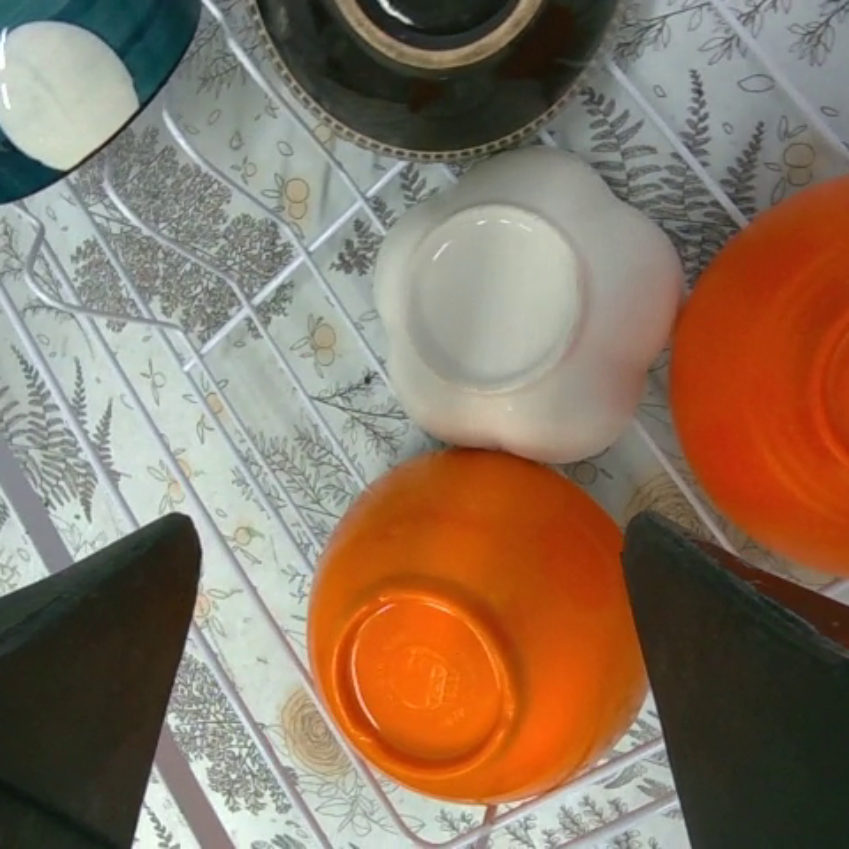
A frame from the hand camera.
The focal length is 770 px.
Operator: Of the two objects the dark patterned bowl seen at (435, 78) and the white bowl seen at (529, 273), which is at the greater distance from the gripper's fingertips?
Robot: The dark patterned bowl.
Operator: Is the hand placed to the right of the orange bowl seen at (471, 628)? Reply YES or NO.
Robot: NO.
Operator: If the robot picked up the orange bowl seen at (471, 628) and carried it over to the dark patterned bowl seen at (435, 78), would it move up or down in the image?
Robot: Up.
